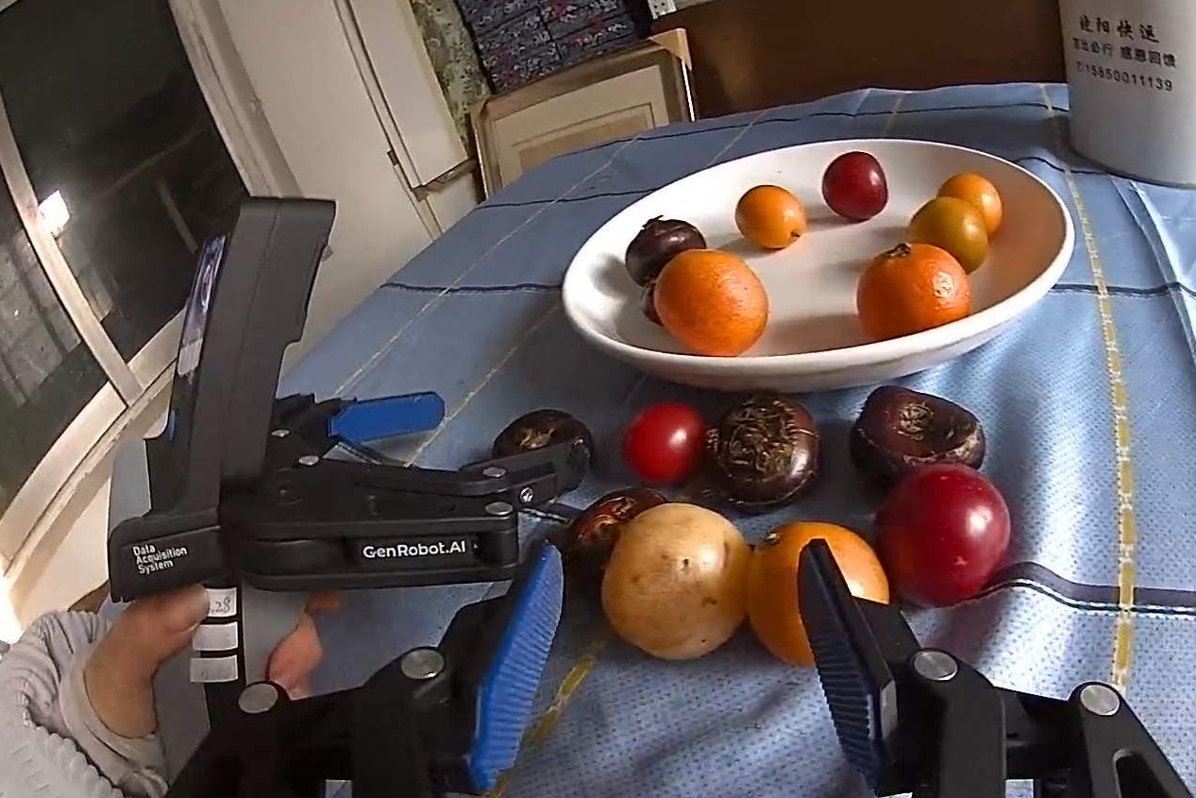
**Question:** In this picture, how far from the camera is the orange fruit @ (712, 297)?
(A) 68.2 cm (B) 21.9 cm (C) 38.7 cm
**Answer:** (B)

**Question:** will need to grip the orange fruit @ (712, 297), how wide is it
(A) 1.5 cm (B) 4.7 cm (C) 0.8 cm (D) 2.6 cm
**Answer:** (B)

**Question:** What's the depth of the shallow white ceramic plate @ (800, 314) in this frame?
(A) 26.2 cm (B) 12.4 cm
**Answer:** (A)

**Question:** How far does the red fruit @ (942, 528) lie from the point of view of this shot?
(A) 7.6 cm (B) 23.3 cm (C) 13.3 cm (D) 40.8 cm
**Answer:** (C)

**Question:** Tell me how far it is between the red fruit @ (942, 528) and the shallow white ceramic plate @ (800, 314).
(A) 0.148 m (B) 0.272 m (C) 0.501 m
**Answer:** (A)

